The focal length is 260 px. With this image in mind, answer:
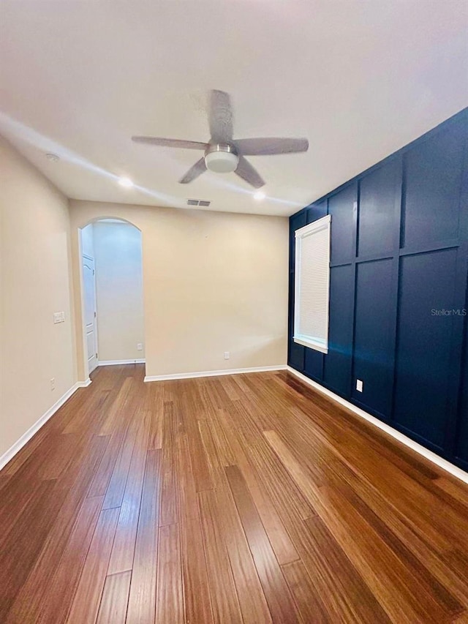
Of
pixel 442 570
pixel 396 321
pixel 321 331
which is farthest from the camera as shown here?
pixel 321 331

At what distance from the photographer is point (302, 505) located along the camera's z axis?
67.6 inches

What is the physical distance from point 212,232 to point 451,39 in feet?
10.7

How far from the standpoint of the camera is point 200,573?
1300 mm

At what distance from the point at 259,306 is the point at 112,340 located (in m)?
2.99

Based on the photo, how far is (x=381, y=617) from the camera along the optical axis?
111cm

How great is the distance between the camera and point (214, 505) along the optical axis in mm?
1724

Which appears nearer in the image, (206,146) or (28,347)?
(206,146)

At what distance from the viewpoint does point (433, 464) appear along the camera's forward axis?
210 cm

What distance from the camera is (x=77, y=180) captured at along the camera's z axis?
306cm

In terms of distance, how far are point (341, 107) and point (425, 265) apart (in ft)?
4.66

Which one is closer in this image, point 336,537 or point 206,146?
point 336,537

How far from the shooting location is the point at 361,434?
2.55 meters

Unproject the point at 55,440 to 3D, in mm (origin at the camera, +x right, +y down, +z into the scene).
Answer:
(-1707, 1222, 2496)

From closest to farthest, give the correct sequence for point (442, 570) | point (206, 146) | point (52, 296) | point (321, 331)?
point (442, 570) < point (206, 146) < point (52, 296) < point (321, 331)

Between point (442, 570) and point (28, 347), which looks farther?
point (28, 347)

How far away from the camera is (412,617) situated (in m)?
1.12

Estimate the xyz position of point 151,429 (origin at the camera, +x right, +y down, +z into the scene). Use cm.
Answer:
(-85, 121, 269)

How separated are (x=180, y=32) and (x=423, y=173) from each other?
6.88 ft

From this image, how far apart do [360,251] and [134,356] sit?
446 cm

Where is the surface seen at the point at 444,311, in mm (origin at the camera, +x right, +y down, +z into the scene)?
(1680, -6, 2090)

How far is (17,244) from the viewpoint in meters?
2.40

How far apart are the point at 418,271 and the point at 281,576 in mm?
2378
